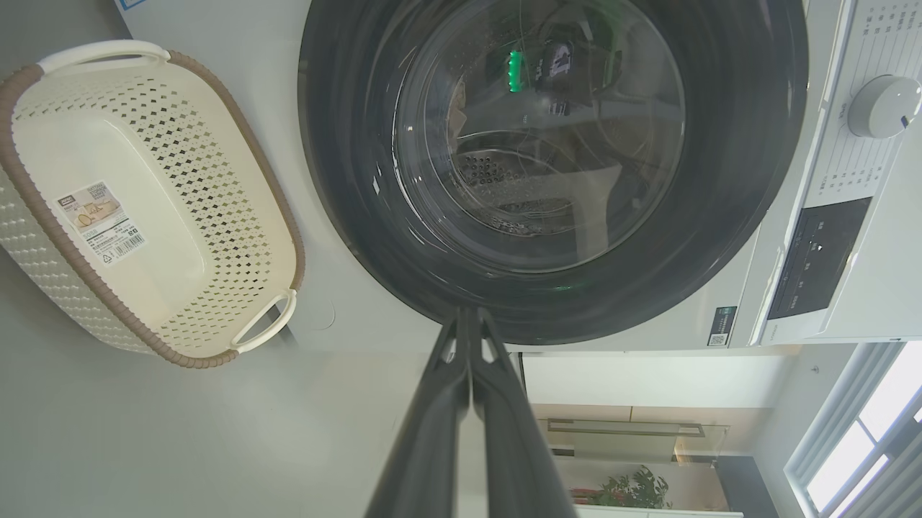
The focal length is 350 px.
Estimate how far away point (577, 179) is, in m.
0.414
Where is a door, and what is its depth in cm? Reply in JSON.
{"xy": [346, 180], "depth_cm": 39.2}
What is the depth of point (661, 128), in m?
0.355
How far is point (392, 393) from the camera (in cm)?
105.1
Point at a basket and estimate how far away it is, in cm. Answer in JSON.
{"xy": [181, 165], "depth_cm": 41.5}
